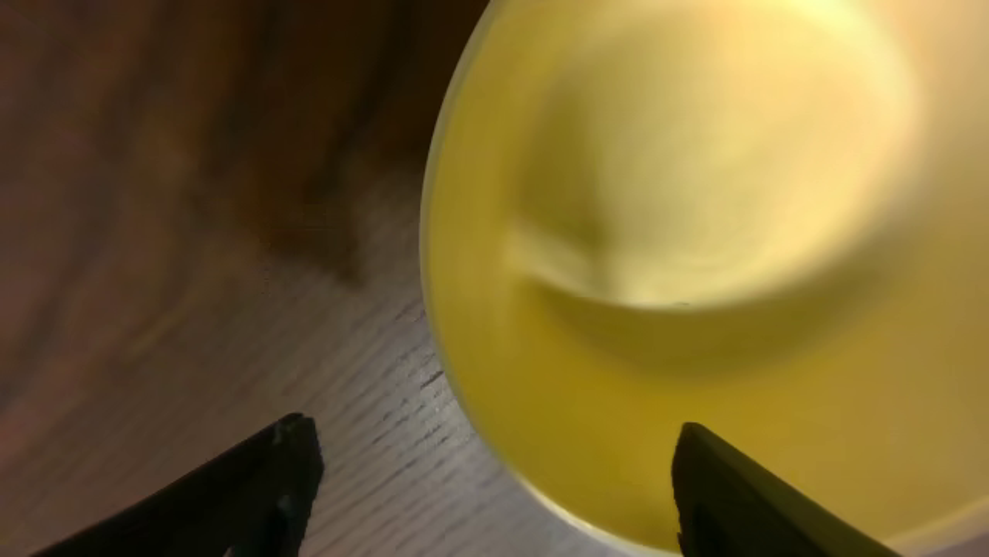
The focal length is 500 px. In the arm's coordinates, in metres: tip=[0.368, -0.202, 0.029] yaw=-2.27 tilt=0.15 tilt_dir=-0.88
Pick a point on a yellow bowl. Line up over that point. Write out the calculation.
Yellow bowl: at (829, 372)
Spot straight below the gripper: (486, 370)
Error right in the picture ≈ 0.081 m
Error up in the picture ≈ 0.006 m
Picture right, in the arm's axes = (cos(yaw), sin(yaw)) = (cos(-2.27), sin(-2.27)) = (-0.644, -0.765)
Picture up, in the arm's axes = (-sin(yaw), cos(yaw)) = (0.765, -0.644)
Move = error right * picture right + error up * picture up = 0.081 * (-0.644, -0.765) + 0.006 * (0.765, -0.644) = (-0.048, -0.066) m
Goal = tip + move = (0.368, -0.202) + (-0.048, -0.066) = (0.320, -0.268) m
Length of the move = sqrt((-0.048)^2 + (-0.066)^2) = 0.082 m
Lined up before the move (within 0.02 m)? 0.082 >= 0.02, so no
